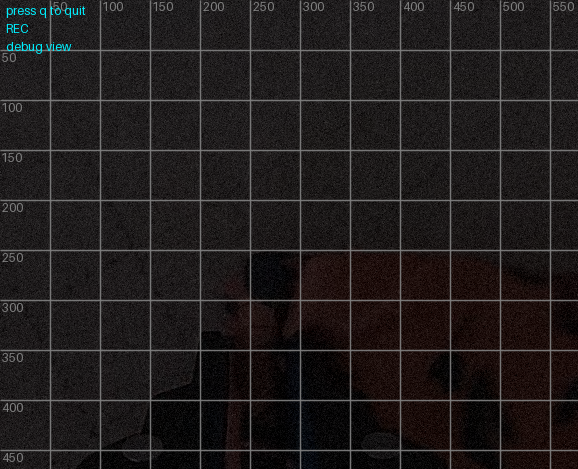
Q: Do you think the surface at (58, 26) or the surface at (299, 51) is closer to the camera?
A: The surface at (58, 26) is nearer.
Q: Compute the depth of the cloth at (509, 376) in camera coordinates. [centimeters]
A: 13.6 cm or so.
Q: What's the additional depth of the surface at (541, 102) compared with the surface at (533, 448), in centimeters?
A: About 14.8 cm further away.
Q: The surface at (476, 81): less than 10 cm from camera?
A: Nope
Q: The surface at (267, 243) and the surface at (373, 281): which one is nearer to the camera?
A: The surface at (373, 281) is closest.
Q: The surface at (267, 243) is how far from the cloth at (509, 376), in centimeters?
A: About 8.6 cm, straight-line.
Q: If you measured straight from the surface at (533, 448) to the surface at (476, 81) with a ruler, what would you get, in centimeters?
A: Just about 18.8 cm.
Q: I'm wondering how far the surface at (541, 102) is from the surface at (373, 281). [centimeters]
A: I'd say 21.9 cm.
